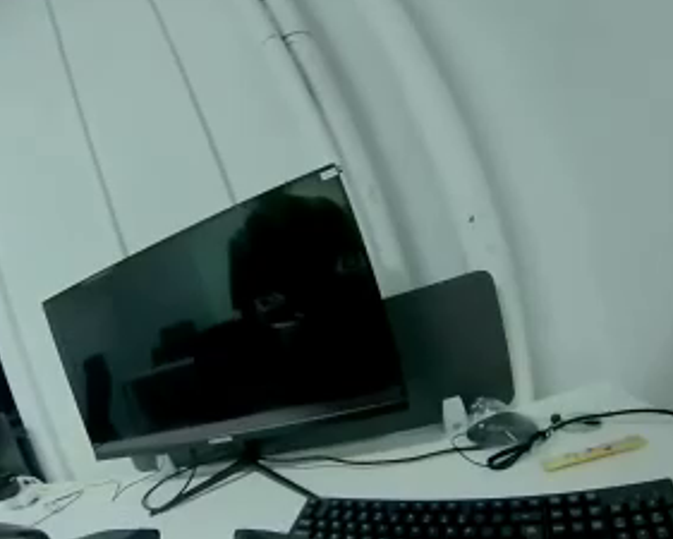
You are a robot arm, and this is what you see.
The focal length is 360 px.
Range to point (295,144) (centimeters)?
79.6cm
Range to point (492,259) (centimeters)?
67.7cm
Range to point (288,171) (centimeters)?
79.8cm
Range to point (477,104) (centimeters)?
74.7cm
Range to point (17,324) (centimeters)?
81.2cm
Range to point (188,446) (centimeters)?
56.5cm
